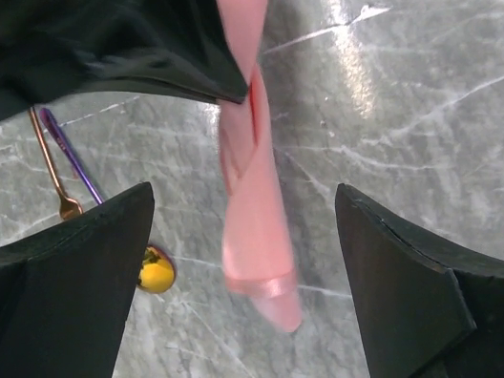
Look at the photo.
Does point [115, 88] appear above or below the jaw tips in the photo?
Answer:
In the photo, point [115, 88] is above the jaw tips.
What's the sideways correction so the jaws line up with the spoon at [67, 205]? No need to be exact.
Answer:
Roughly 17 centimeters left.
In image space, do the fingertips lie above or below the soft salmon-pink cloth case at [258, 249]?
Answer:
In the photo, the fingertips are above the soft salmon-pink cloth case at [258, 249].
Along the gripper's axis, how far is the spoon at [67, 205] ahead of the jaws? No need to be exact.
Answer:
10 centimeters or so.
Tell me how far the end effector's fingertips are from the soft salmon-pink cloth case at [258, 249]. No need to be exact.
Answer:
4 centimeters from the fingertips.
